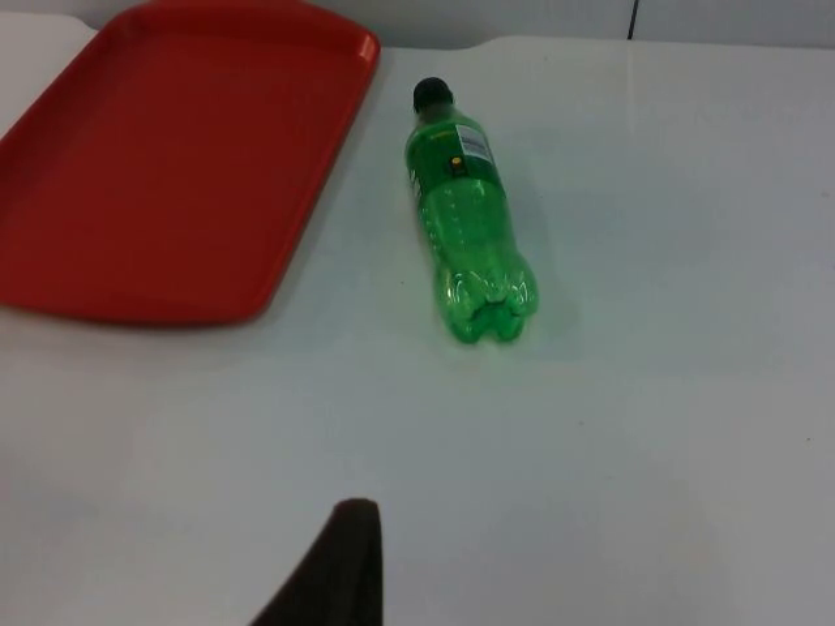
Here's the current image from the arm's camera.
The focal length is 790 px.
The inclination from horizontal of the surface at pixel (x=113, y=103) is 0°.
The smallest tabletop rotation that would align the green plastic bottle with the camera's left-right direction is 79°.
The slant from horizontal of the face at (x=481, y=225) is 13°.
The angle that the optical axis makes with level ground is 49°.
